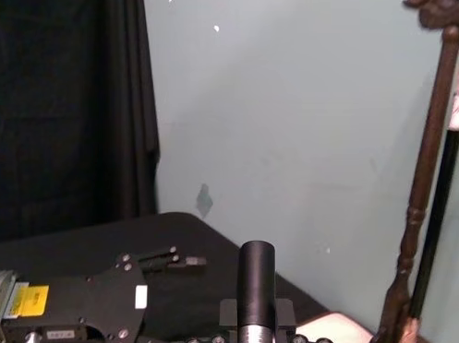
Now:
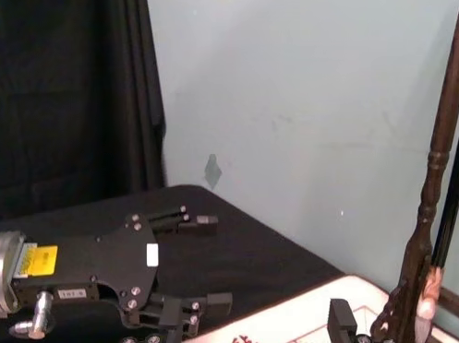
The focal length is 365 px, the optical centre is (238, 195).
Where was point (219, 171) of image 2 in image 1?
[210, 201]
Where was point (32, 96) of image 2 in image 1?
[30, 120]
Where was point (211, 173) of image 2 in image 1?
[203, 203]
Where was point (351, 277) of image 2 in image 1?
[335, 314]
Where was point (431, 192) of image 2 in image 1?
[409, 245]
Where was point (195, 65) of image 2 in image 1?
[191, 98]
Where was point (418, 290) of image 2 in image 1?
[396, 339]
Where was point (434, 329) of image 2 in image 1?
out of view
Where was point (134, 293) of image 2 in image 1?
[121, 336]
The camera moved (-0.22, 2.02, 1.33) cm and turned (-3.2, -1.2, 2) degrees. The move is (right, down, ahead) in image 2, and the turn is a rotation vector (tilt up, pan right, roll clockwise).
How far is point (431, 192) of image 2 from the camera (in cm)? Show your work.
In image 1: (409, 245)
Lens distortion: small
Without the rotation = (409, 245) rotated by (3.2, 1.2, -2) degrees = (419, 219)
Shift in y = 219 − 192 = 27 px
Pixels from centre = 219 − 195 = 24 px
Depth = (focal length × move down − pixels from centre × move ahead) ÷ shift = (365 × 2.02 − 24 × 1.33) ÷ 27 = (737.3 − 31.92) ÷ 27 = 705.38 ÷ 27 = 26.1 cm
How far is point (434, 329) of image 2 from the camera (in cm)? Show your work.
In image 1: out of view, so can't triangulate
Depth by eye ≈ 37.7 cm
